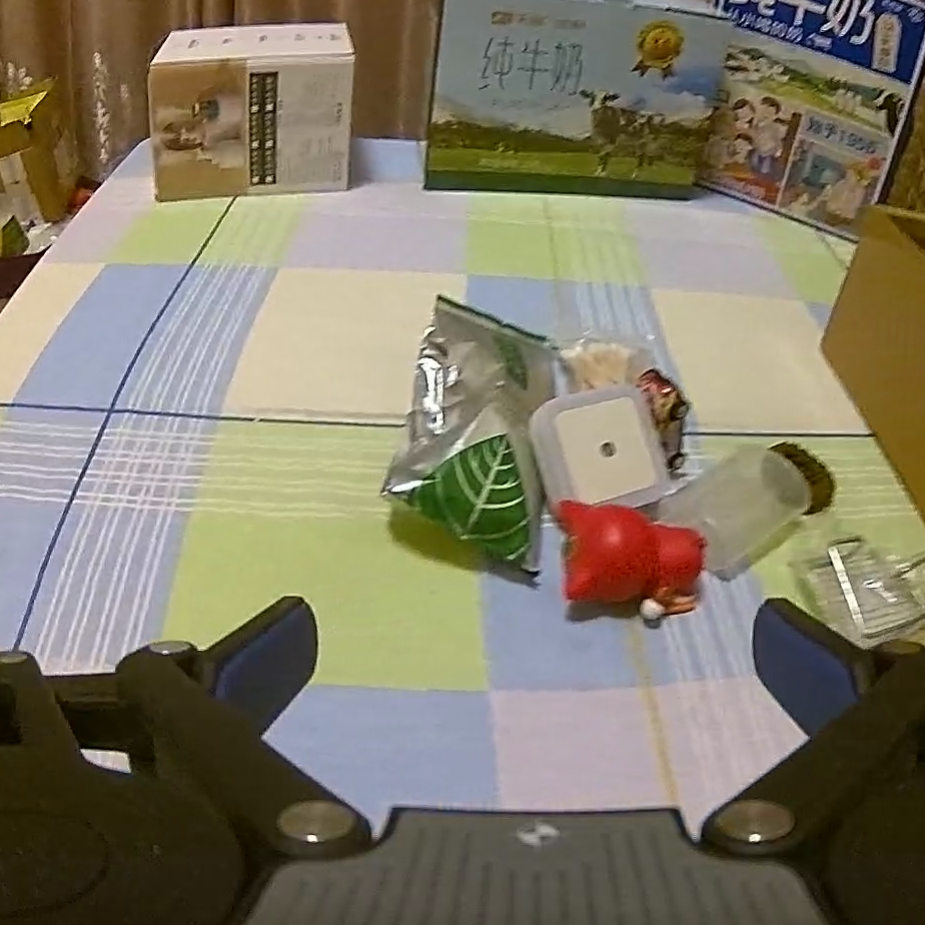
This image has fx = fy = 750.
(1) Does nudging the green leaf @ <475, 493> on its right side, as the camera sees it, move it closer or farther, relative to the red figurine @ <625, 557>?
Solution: farther
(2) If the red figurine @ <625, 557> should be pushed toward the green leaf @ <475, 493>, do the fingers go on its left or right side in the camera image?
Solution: right
